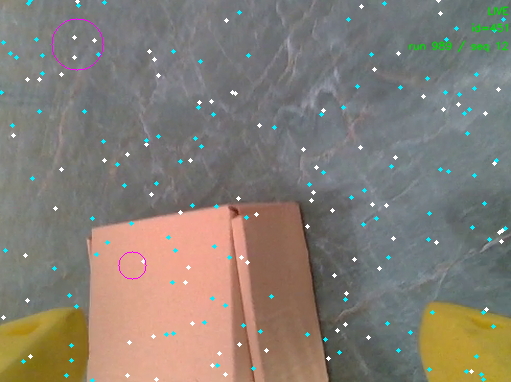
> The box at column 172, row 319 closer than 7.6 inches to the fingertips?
yes
